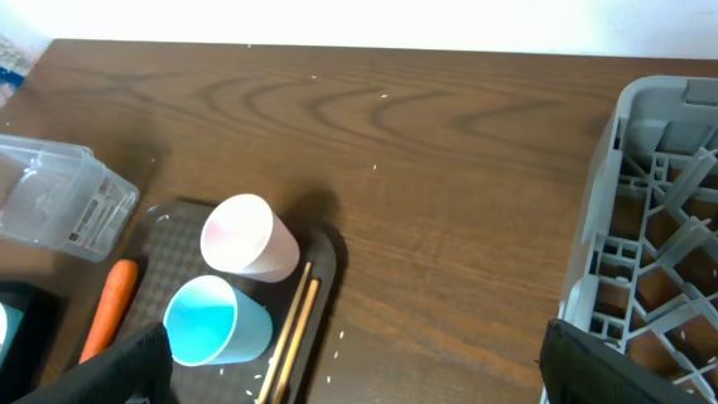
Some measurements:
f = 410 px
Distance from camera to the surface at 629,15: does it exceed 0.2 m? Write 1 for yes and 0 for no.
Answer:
1
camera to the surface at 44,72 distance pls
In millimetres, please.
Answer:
831
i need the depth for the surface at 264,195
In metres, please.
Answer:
0.505
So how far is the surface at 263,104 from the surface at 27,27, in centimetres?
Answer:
65.7
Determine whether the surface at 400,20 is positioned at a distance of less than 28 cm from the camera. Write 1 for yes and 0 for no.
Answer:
0
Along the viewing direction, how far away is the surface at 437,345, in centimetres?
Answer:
36.6
